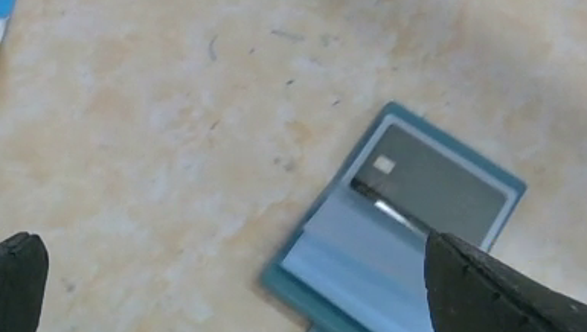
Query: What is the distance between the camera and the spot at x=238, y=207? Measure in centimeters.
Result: 40.8 centimeters
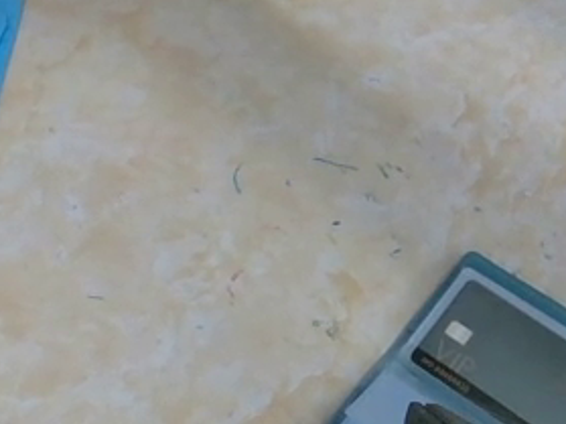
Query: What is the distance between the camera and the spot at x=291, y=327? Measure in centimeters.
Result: 43.7 centimeters
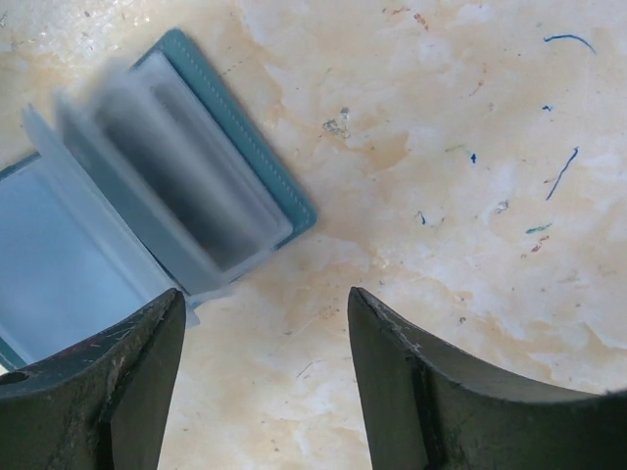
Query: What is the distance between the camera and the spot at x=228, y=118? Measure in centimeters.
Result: 18.3 centimeters
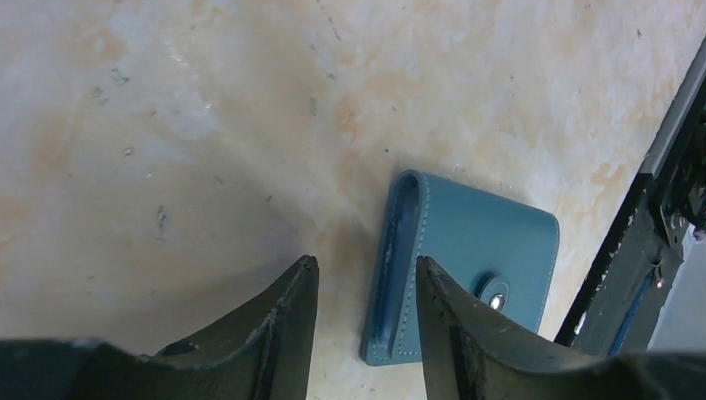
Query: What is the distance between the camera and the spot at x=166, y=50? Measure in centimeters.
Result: 12.0 centimeters
